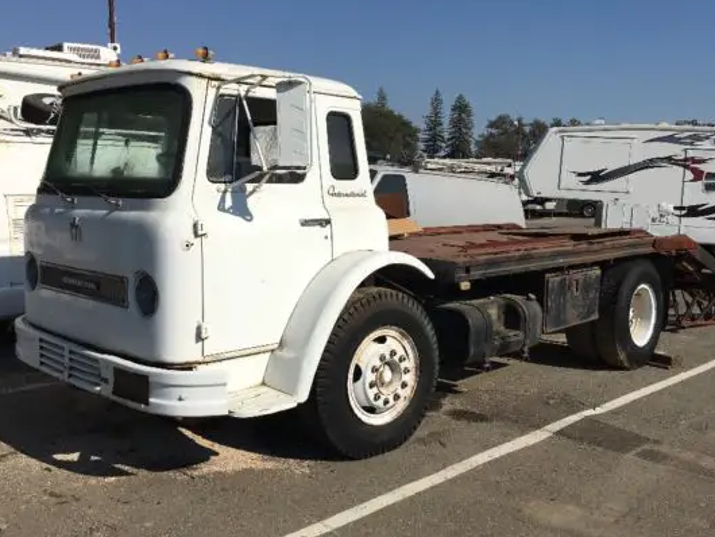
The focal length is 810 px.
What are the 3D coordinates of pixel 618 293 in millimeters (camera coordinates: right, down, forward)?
(2501, 239, 7745)

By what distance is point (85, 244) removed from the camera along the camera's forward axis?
192 inches

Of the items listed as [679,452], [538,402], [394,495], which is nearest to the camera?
[394,495]

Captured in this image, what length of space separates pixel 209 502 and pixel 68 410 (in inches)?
85.2

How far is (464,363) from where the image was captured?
20.1ft

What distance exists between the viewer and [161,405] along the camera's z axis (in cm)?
440

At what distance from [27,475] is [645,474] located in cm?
381

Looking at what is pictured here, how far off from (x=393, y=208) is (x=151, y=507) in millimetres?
3965

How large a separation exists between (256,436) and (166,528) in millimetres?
1446

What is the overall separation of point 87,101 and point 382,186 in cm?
707

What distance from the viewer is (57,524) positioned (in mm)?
4283

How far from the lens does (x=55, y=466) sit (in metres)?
5.12

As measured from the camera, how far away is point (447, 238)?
24.8 ft

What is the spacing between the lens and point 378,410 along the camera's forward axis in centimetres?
529

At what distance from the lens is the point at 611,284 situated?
7.82m

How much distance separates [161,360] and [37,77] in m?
7.51

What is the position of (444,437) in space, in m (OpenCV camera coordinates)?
(0.62, 1.20, 5.76)

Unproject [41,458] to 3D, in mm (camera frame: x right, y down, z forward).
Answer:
(-2011, 1205, 5255)

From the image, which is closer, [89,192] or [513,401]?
[89,192]

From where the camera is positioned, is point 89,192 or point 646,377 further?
point 646,377

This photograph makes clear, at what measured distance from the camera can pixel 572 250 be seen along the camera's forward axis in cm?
707

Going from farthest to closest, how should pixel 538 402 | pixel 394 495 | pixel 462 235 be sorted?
pixel 462 235
pixel 538 402
pixel 394 495
